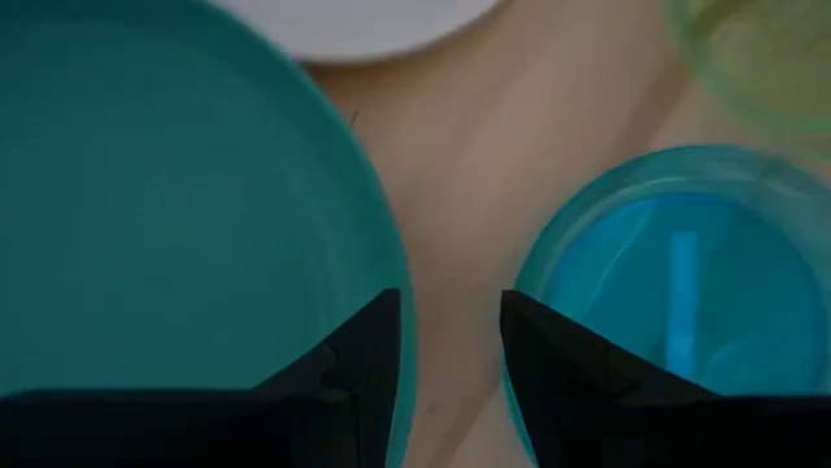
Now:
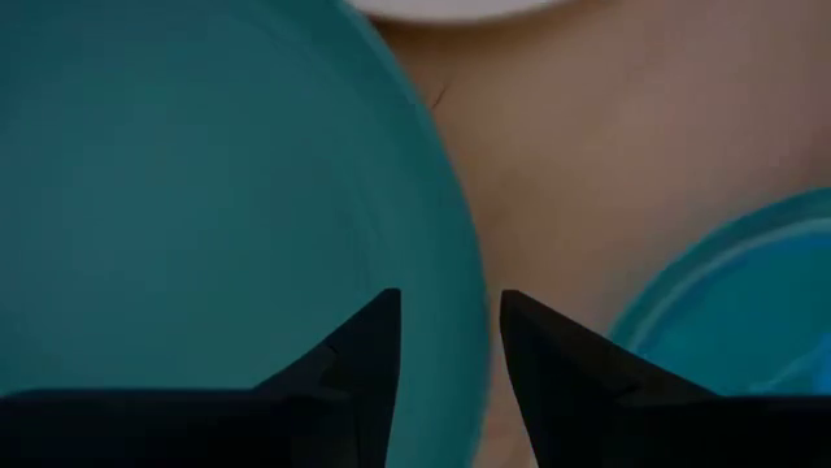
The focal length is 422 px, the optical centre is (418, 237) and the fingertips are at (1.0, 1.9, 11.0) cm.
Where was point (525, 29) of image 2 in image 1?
[410, 66]
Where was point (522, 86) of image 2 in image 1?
[414, 108]
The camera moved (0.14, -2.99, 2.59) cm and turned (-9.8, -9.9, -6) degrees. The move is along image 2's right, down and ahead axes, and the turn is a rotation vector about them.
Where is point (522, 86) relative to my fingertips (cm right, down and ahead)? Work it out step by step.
Same point in image 1: (414, 108)
Lens distortion: small
Without the rotation = (414, 108) rotated by (9.8, 9.9, 6) degrees = (509, 25)
Parallax in y = 25 − 86 = -61 px
Pixels from centre = 25 − 237 = -212 px
Depth = (focal length × move down − pixels from centre × move ahead) / parallax = (422 × (-2.99) − (-212) × 2.59) / (-61) = (-1261.78 − (-549.08)) / (-61) = -712.7 / (-61) = 11.7 cm
Right of the camera = (x − centre x) × depth / focal length = (522 − 418) × 11.7 / 422 = 2.9 cm
Down from the camera = (y − centre y) × depth / focal length = (86 − 237) × 11.7 / 422 = -4.2 cm
Offset = (right, down, depth) − fingertips = (2.9, -4.2, 11.7) − (1.0, 1.9, 11.0) = (1.9, -6.1, 0.7) cm
If I closed now, would that point be between the fingertips? no
